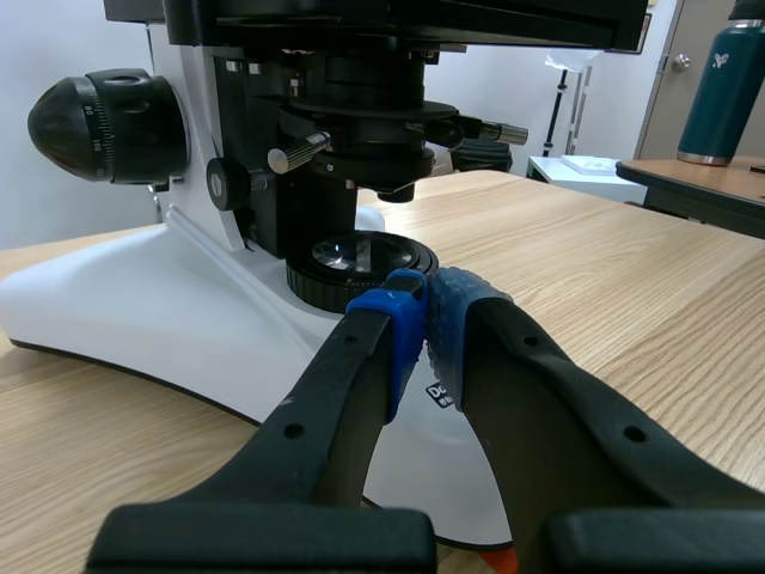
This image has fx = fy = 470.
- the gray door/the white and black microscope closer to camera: the white and black microscope
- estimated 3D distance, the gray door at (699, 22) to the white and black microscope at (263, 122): 2.867 meters
